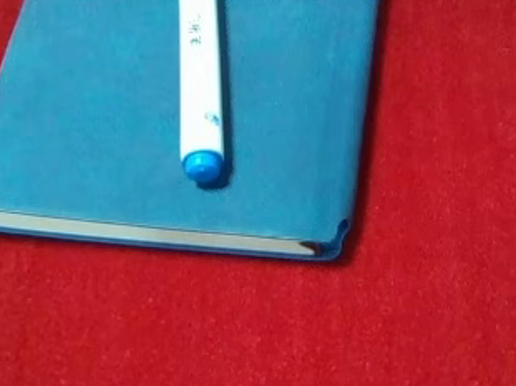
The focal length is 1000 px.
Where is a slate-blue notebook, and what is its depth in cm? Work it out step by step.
Location: (72, 158)
Edge pixels: (12, 34), (369, 68)
Apparent size = √((369 − 12)² + (68 − 34)²) = 359 px
Actual size ≈ 15.1 cm
Distance from the camera = focal length × actual size ÷ apparent size = 1000 × 15.1 ÷ 359 = 42.1 cm
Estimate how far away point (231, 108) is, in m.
0.402
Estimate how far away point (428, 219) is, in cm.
39.1
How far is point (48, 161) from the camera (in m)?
0.391
